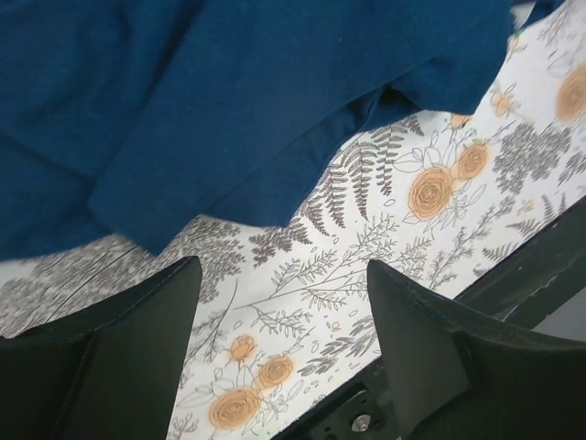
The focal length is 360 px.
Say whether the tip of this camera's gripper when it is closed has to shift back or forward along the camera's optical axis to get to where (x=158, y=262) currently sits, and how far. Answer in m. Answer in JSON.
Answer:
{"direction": "forward", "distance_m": 0.053}

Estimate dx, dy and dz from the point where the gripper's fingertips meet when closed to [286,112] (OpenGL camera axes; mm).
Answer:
(2, 68, -14)

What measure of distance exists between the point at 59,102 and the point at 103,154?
0.03m

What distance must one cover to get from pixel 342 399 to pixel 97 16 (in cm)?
32.0

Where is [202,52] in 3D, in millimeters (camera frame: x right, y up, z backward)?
(-34, 69, -145)

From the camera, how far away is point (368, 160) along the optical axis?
9.05 inches

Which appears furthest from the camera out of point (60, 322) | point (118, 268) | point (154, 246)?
point (118, 268)

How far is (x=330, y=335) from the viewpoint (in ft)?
0.91

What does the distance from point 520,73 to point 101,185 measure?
0.916 feet

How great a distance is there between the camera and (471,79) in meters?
0.18

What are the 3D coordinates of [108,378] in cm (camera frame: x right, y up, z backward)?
(-3.7, -3.2, -7.4)

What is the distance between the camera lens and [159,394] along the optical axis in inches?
4.07

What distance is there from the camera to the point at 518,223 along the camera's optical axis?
1.027 feet

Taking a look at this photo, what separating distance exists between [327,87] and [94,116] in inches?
4.00

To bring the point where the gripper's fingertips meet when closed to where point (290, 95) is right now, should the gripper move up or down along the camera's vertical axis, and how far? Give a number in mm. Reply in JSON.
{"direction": "up", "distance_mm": 75}

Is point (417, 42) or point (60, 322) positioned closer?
point (60, 322)

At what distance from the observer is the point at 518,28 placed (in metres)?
0.22

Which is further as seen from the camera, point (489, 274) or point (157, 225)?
point (489, 274)

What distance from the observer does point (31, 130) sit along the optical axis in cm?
14.3

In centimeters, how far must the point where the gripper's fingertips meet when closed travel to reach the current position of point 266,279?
8.8

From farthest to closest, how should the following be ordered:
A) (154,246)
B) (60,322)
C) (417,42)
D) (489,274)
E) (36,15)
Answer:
(489,274) > (154,246) > (417,42) > (36,15) > (60,322)

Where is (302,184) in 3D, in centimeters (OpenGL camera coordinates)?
(1.0, 2.2, -20.8)

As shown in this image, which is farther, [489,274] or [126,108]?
[489,274]

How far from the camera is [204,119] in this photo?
0.15m

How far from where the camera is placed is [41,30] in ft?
0.42

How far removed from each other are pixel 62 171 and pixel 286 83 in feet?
0.36

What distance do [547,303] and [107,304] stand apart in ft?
1.46
